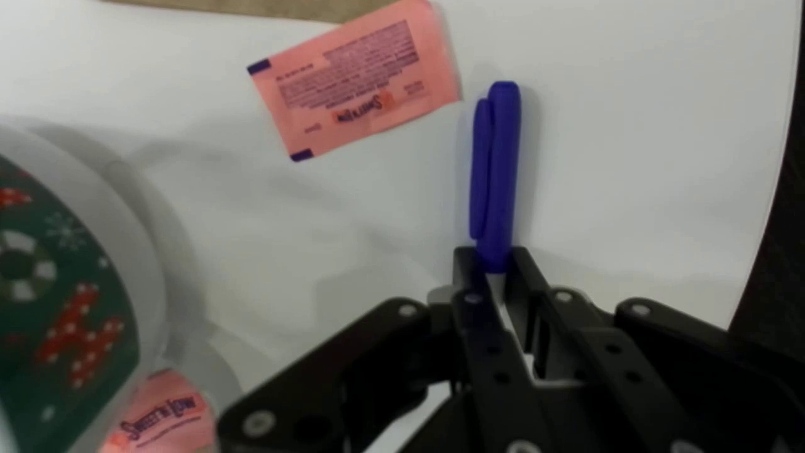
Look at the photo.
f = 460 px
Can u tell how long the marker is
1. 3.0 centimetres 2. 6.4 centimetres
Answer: 2
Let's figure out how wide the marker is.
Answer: 1.5 centimetres
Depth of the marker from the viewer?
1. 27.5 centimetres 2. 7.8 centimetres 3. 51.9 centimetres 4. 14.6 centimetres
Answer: 4
